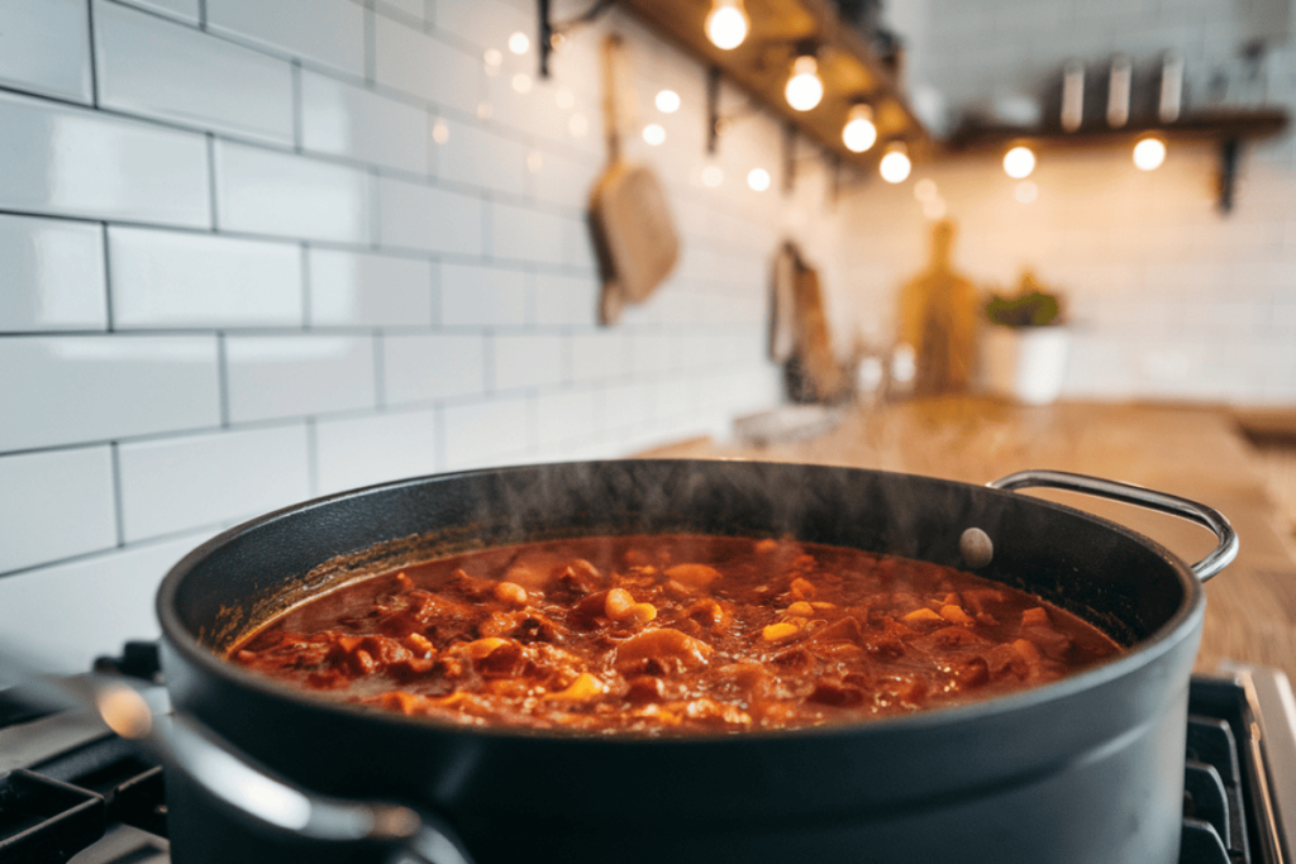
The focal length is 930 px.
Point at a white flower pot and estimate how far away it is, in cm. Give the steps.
Location: (1024, 362)
Edges: (981, 362), (1066, 363)
Span in the image = sqrt((1066 - 981)**2 + (363 - 362)**2) = 85 px
Real span ~ 18.1 cm
Depth = focal length * real span / span in the image = 930 * 18.1 / 85 = 198.0 cm
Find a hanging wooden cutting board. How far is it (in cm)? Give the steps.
Location: (629, 210)
Edges: (613, 34), (637, 301)
Span in the image = sqrt((637 - 613)**2 + (301 - 34)**2) = 268 px
Real span ~ 35.7 cm
Depth = focal length * real span / span in the image = 930 * 35.7 / 268 = 123.9 cm
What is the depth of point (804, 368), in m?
1.881
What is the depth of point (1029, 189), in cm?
214.7
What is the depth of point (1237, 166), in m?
1.934
